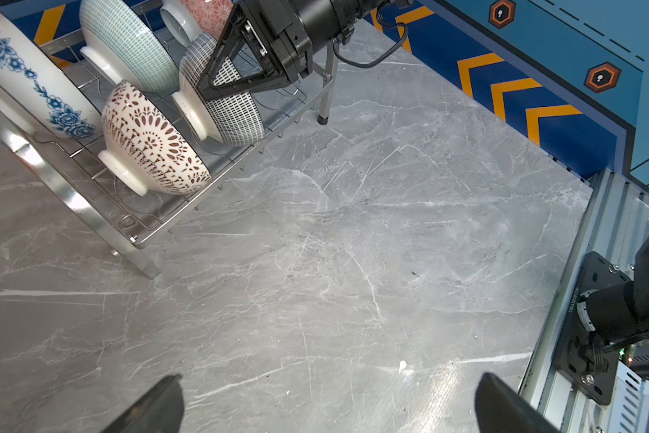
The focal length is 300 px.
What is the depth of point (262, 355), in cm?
31.4
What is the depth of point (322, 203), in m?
0.411
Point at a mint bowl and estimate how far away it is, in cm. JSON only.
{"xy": [123, 39], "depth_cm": 30.3}
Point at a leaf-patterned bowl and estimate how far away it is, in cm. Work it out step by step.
Location: (152, 141)
Edges: (117, 177), (172, 124)
Apparent span = sqrt((172 - 117)^2 + (177 - 124)^2) = 76 px
True span ≈ 6.4 cm
Depth = focal length * true span / apparent span = 300 * 6.4 / 76 = 25.3 cm
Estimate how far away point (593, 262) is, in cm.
45.2
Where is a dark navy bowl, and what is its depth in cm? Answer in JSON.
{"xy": [232, 118], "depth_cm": 29.7}
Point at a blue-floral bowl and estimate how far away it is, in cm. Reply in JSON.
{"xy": [30, 79], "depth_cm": 25.1}
